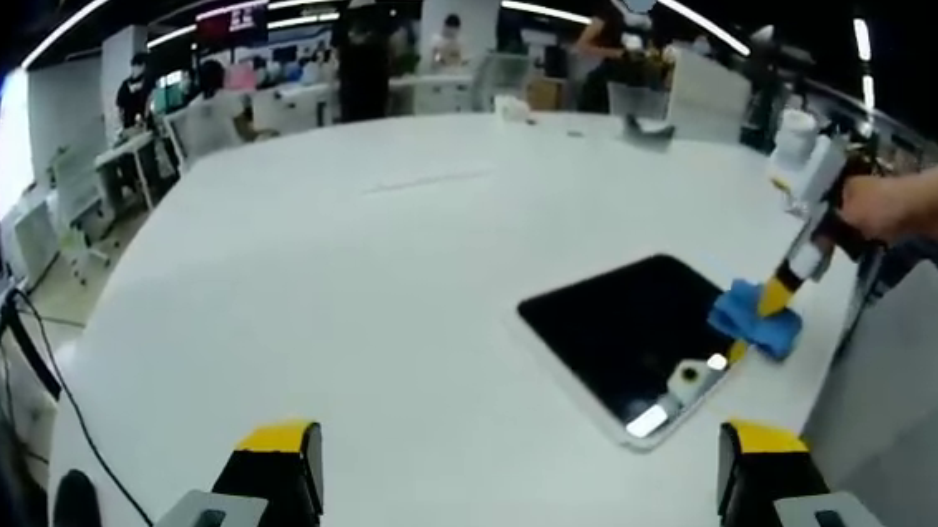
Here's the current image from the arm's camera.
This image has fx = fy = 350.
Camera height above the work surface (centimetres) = 20.2
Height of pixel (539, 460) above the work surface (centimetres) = 0.0
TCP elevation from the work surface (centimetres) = 9.0
